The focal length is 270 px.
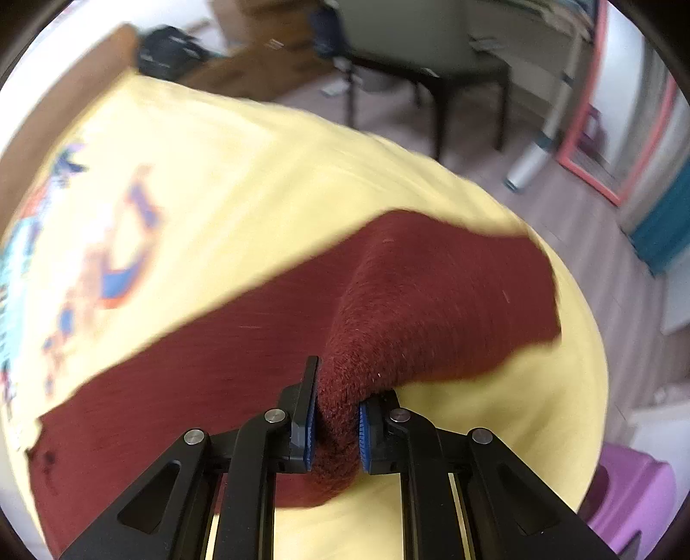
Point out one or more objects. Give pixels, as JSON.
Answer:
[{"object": "floor", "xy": [604, 241]}]

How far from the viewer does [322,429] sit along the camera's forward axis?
0.082m

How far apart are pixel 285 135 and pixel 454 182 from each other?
190 mm

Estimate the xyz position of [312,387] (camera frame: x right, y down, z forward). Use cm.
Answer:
(-1.0, 3.3, 8.9)

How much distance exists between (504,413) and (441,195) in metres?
0.172

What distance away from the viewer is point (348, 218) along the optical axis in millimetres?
203

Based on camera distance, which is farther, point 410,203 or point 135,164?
point 135,164

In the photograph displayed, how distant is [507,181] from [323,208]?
0.926 meters

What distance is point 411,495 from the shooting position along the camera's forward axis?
45 mm

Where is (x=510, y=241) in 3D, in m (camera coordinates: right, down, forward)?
(0.122, -0.037, 0.162)

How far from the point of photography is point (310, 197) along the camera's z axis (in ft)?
0.708

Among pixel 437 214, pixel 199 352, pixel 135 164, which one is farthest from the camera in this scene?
pixel 135 164

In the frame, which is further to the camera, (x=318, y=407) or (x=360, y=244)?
(x=360, y=244)

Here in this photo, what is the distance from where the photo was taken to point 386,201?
0.204 meters

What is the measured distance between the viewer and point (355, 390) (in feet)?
0.273

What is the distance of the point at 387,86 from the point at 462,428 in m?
1.499

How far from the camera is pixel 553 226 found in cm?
71.6

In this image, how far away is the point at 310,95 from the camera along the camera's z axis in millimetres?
1188
